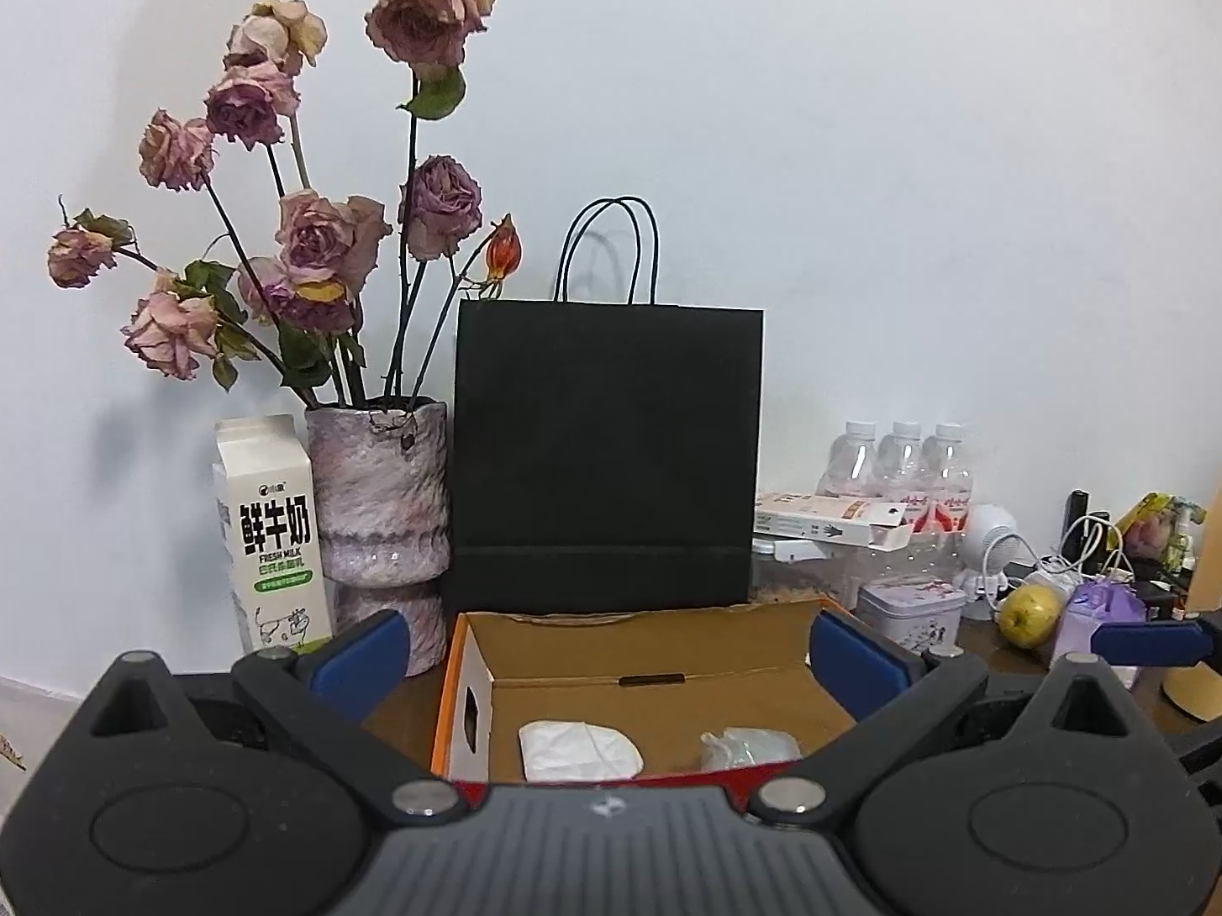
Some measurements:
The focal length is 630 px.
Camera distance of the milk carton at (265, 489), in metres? Roughly 0.430 metres
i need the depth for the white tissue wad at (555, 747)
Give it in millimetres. Roughly 408 millimetres
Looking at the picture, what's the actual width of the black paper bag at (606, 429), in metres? Roughly 0.251 metres
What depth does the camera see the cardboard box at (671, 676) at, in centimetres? Roughly 53.7 centimetres
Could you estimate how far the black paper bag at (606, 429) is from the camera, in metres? Roughly 0.510 metres
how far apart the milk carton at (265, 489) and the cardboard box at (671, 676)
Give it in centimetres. Roughly 37.8 centimetres
